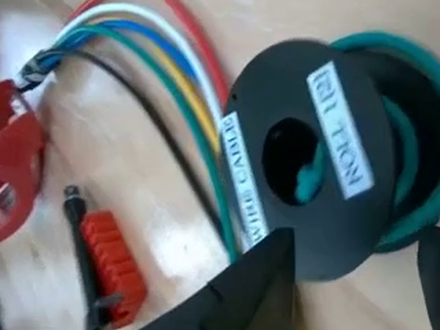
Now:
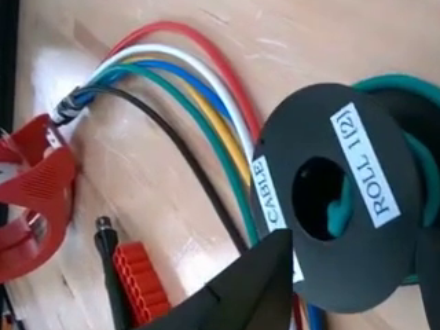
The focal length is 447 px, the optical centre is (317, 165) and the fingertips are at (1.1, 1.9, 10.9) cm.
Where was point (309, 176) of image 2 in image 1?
[281, 138]
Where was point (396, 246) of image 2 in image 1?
[369, 216]
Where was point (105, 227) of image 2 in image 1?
[73, 196]
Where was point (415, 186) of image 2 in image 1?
[391, 156]
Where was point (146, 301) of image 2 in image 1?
[116, 270]
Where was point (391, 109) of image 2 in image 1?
[369, 69]
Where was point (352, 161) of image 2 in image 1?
[327, 127]
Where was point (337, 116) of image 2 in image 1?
[314, 76]
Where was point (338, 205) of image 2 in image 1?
[310, 170]
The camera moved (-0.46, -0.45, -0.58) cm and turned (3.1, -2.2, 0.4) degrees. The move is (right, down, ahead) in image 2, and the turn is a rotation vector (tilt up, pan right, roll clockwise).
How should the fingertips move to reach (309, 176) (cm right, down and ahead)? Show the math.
Same point in image 1: (281, 138)
Lens distortion: small
Without the rotation = (281, 138) rotated by (-3.1, 2.2, -0.4) degrees = (298, 162)
Shift in y = 162 - 176 = -14 px
Pixels from centre = 162 - 165 = -3 px
Depth = (focal length * move down - pixels from centre * move ahead) / shift = (447 * (-0.45) - (-3) * (-0.58)) / (-14) = (-201.15 - 1.74) / (-14) = -202.89 / (-14) = 14.5 cm
Right of the camera = (x - centre x) * depth / focal length = (309 - 317) * 14.5 / 447 = -0.3 cm
Down from the camera = (y - centre y) * depth / focal length = (176 - 165) * 14.5 / 447 = 0.4 cm
Offset = (right, down, depth) - fingertips = (-0.3, 0.4, 14.5) - (1.1, 1.9, 10.9) = (-1.4, -1.5, 3.6) cm
Between the fingers? no
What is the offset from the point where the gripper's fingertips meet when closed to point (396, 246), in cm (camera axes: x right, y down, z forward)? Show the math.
Same point in image 1: (369, 216)
Lens distortion: small
Without the rotation = (369, 216) rotated by (-3.1, 2.2, -0.4) degrees = (387, 241)
Shift in x = 387 - 396 = -9 px, too small to triangulate
Depth ~ 11.7 cm
Right of the camera = (x - centre x) * depth / focal length = (396 - 317) * 11.7 / 447 = 2.1 cm
Down from the camera = (y - centre y) * depth / focal length = (246 - 165) * 11.7 / 447 = 2.1 cm
Offset = (right, down, depth) - fingertips = (2.1, 2.1, 11.7) - (1.1, 1.9, 10.9) = (1.0, 0.2, 0.8) cm
Between the fingers? maybe
